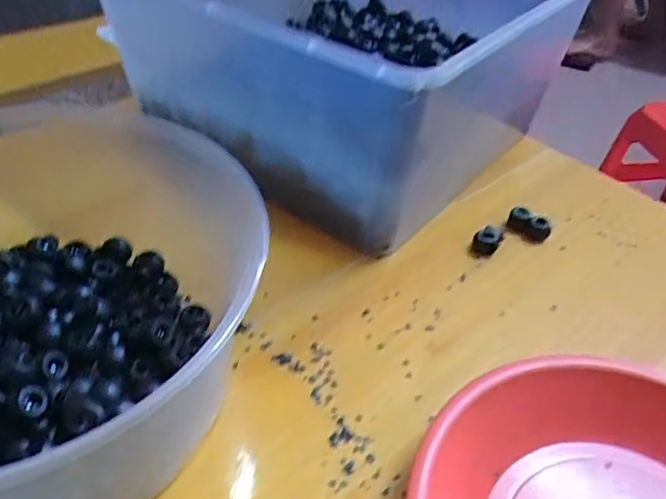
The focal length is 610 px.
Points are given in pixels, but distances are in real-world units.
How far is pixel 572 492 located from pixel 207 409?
18.4 cm

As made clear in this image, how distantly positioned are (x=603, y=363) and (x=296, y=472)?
6.72 inches

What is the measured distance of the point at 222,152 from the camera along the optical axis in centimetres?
31.6

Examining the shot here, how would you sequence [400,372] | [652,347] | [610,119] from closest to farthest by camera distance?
[400,372] < [652,347] < [610,119]

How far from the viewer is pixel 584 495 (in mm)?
290

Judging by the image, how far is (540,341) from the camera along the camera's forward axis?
1.218ft

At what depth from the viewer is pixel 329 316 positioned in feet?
1.214

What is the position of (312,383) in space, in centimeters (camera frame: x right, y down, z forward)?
(-1.1, 7.4, 33.4)

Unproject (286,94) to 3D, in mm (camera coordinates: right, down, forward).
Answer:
(-28, -93, 363)

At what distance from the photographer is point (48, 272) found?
0.336 m

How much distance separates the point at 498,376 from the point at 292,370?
11.1 centimetres

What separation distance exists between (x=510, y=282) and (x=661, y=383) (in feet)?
0.379

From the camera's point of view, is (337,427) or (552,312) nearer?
(337,427)

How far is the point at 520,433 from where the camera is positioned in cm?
30.8

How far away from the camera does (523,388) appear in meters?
0.313

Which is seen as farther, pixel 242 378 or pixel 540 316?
pixel 540 316

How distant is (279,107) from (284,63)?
3.9cm

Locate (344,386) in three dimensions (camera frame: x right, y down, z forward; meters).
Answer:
(0.006, 0.075, 0.332)

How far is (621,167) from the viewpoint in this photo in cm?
113.9

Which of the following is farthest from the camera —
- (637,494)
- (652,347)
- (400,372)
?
(652,347)

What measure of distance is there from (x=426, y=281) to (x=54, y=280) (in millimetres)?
224

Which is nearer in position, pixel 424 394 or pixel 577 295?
pixel 424 394

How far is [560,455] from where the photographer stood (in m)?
0.305
